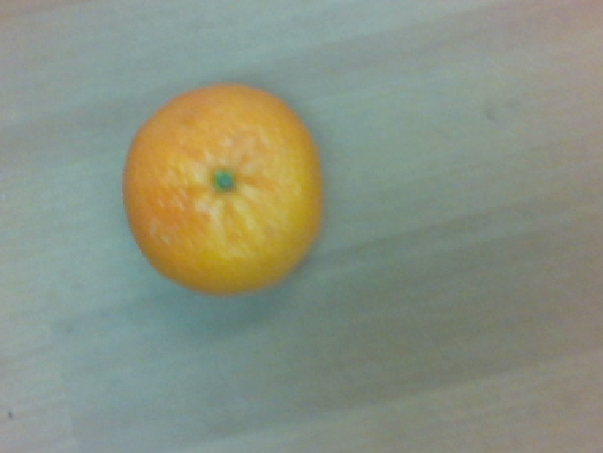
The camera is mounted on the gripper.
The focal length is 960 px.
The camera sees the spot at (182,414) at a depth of 26 centimeters.
